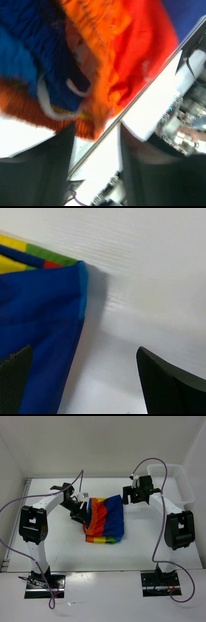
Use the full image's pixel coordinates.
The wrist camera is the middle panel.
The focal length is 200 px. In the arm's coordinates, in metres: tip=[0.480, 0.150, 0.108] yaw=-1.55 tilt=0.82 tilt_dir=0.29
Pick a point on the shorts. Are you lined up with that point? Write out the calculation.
Shorts: at (18, 307)
Going straight down, the gripper lands at: (107, 334)
Gap right in the picture ≈ -0.088 m
Gap up in the picture ≈ 0.033 m
Picture right, in the arm's axes = (cos(yaw), sin(yaw)) = (cos(-1.55), sin(-1.55)) = (0.021, -1.000)
Picture up, in the arm's axes = (-sin(yaw), cos(yaw)) = (1.000, 0.021)
Move = gap right · picture right + gap up · picture up = -0.088 · (0.021, -1.000) + 0.033 · (1.000, 0.021) = (0.031, 0.089) m
Goal = tip + move = (0.480, 0.150) + (0.031, 0.089) = (0.511, 0.239) m
Length of the move = √(0.031² + 0.089²) = 0.094 m
Lined up (within 0.02 m)? 0.094 ≥ 0.02, so no
